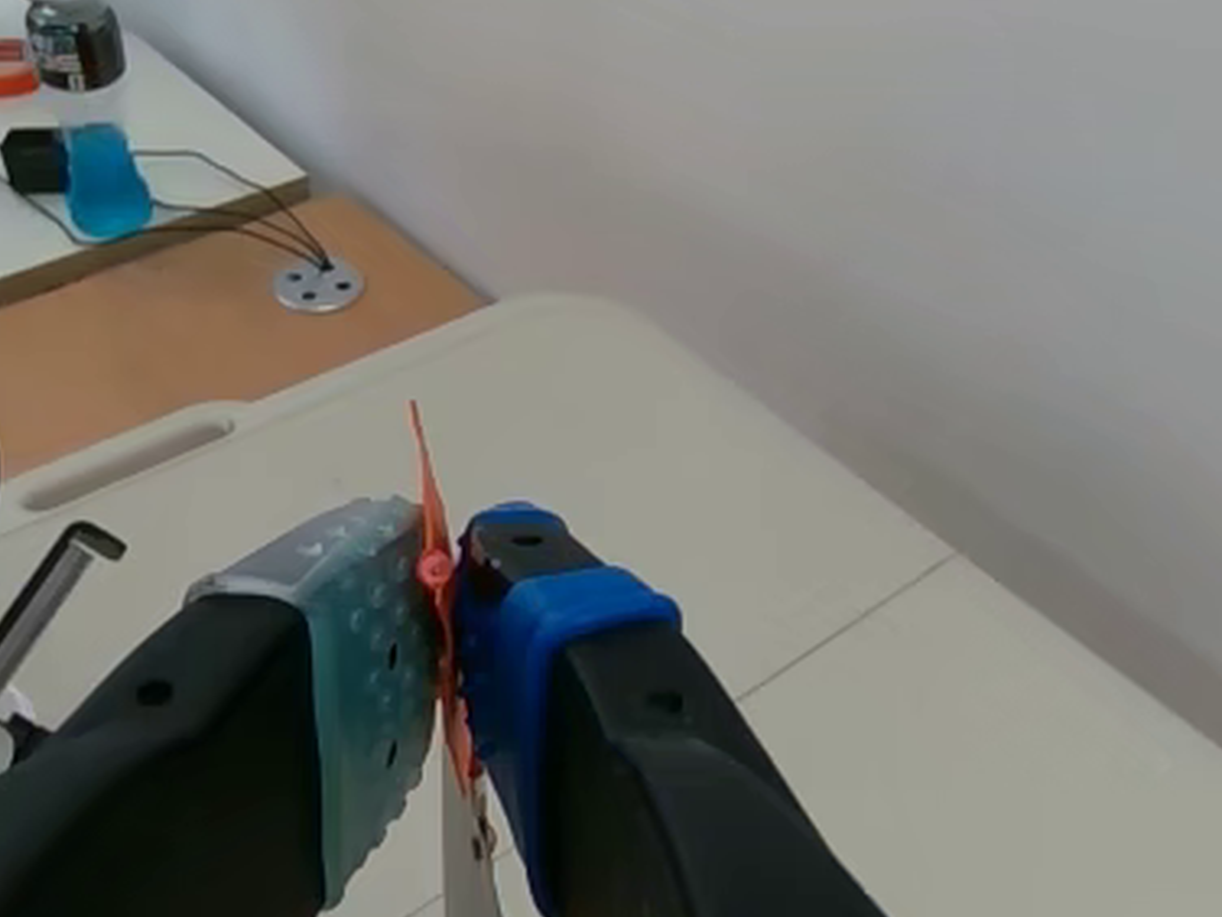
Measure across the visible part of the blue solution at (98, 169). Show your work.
Actual span ≈ 9.3 cm
Edges: (83, 124), (120, 235)
Apparent span = √((120 - 83)² + (235 - 124)²) = 117 px
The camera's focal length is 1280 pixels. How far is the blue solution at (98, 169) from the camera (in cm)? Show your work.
Depth = focal length × actual span / apparent span = 1280 × 9.3 / 117 = 101.7 cm
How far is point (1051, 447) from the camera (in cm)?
67.5
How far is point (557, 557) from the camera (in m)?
0.114
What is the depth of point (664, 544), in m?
0.570
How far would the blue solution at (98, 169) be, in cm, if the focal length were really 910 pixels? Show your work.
Depth = focal length × actual span / apparent span = 910 × 9.3 / 117 = 72.3 cm
